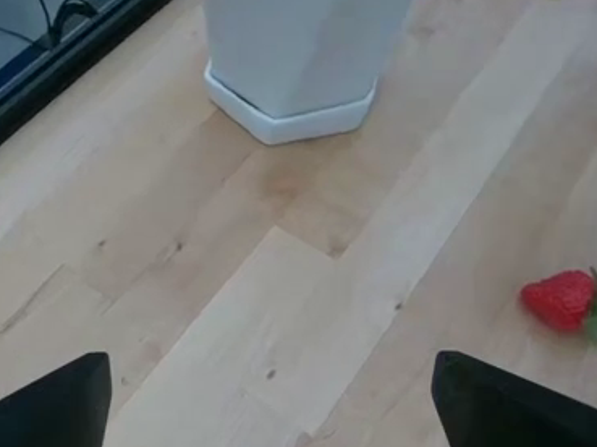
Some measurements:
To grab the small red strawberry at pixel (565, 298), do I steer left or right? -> Right.
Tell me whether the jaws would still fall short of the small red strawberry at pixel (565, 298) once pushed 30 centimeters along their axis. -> No.
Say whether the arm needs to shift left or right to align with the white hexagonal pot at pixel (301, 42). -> Right.
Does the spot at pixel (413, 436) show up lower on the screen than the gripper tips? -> Yes.
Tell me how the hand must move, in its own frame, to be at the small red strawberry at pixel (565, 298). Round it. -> Right 17 centimeters, down 5 centimeters, forward 16 centimeters.
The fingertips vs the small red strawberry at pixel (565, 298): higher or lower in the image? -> Lower.
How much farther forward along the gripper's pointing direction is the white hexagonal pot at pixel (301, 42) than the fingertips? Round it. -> 23 centimeters.
